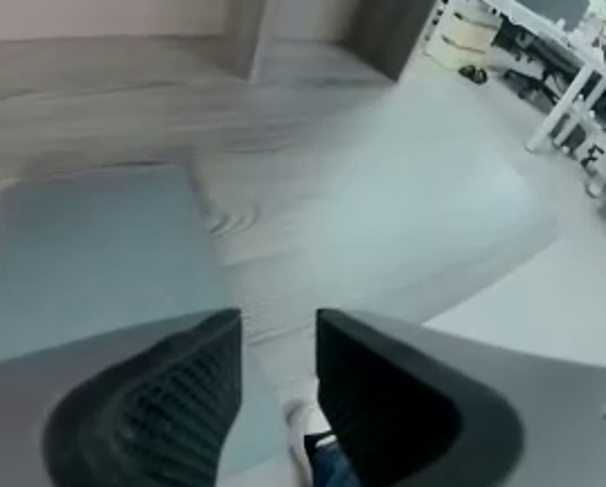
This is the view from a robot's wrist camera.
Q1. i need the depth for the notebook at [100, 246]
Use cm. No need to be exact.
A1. It's about 22 cm away.

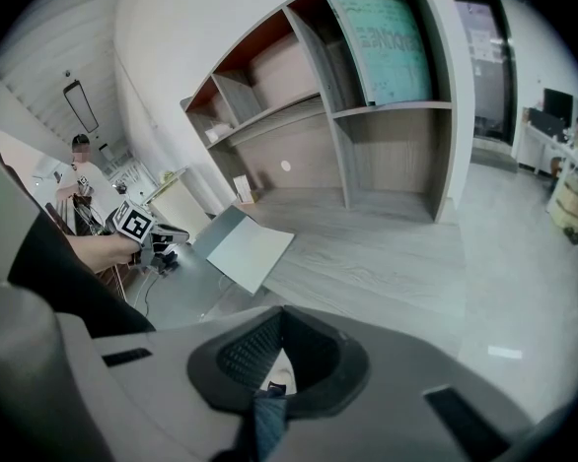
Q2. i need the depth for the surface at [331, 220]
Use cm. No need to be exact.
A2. It's about 45 cm away.

